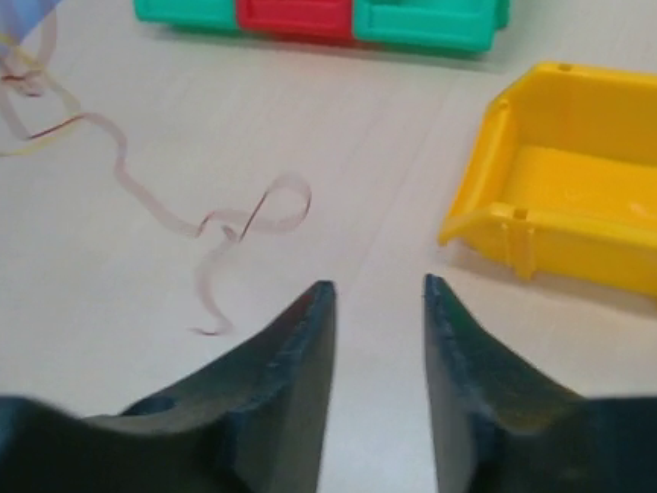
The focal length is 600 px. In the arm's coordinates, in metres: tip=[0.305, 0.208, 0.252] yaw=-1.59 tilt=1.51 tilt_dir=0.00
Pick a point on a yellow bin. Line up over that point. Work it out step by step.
Yellow bin: pixel (615, 178)
Spot straight below the gripper: (476, 490)
Offset right in the image ~ 0.111 m
Offset up in the image ~ 0.191 m
Image right, in the arm's axes = (cos(yaw), sin(yaw)) = (cos(-1.59), sin(-1.59)) = (-0.019, -1.000)
Image up, in the arm's axes = (-sin(yaw), cos(yaw)) = (1.000, -0.019)
Move = offset right * image right + offset up * image up = 0.111 * (-0.019, -1.000) + 0.191 * (1.000, -0.019) = (0.189, -0.115) m
New position = tip + move = (0.305, 0.208) + (0.189, -0.115) = (0.494, 0.093) m
Distance to move = sqrt(0.189**2 + (-0.115)**2) = 0.221 m
Lined up before moving (within 0.02 m)? 0.221 >= 0.02, so no
